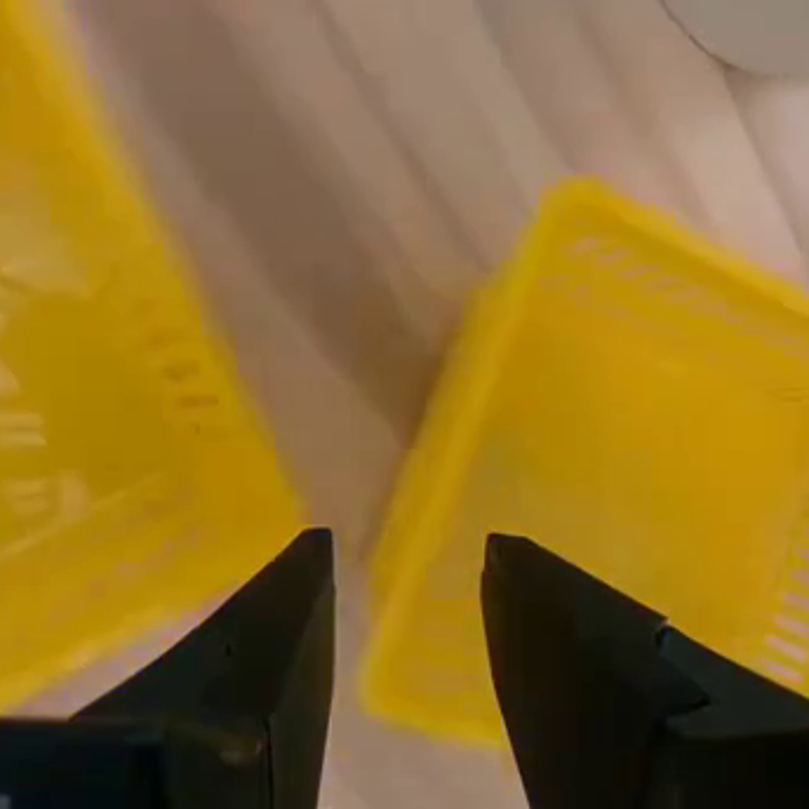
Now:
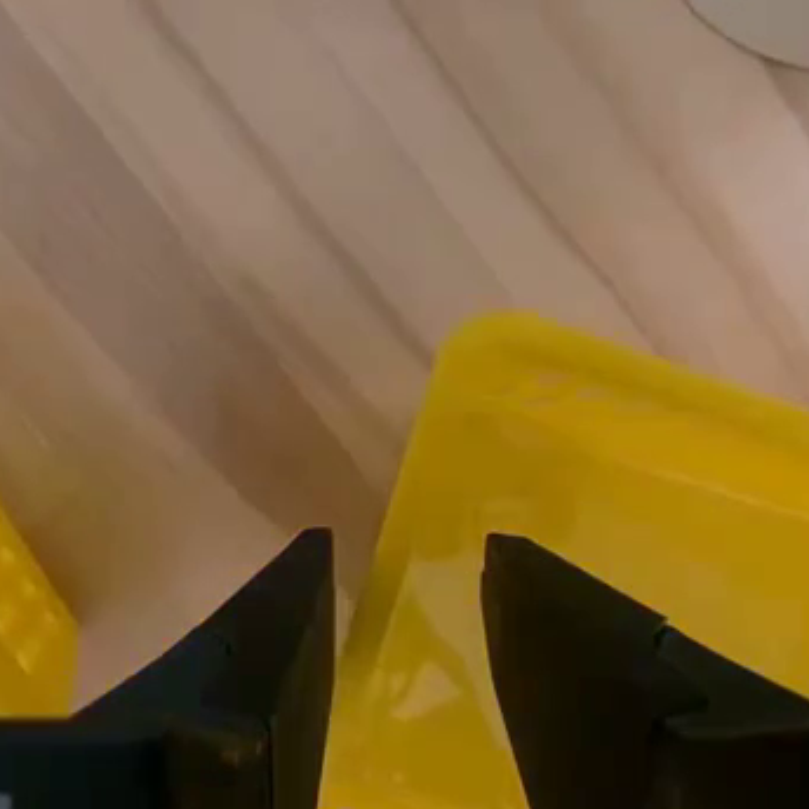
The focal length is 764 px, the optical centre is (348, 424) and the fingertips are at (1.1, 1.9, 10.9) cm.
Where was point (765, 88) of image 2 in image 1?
[719, 83]
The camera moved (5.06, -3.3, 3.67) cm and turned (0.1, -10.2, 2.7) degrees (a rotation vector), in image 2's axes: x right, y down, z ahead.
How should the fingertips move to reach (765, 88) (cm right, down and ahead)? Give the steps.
In image 1: (719, 83)
Lens distortion: small
Without the rotation = (719, 83) rotated by (-0.1, 10.2, -2.7) degrees = (885, 24)
Disparity in x = 885 - 765 = 120 px
Pixels from centre = 885 - 348 = 537 px
Depth = (focal length × move right - pixels from centre × move ahead) / disparity = (764 × 5.06 - 537 × 3.67) / 120 = (3865.84 - 1970.79) / 120 = 1895.05 / 120 = 15.8 cm
Right of the camera ≈ 8.7 cm
Down from the camera ≈ -7.1 cm
Offset = (right, down, depth) - fingertips = (8.7, -7.1, 15.8) - (1.1, 1.9, 10.9) = (7.6, -9.0, 4.9) cm
Between the fingers? no
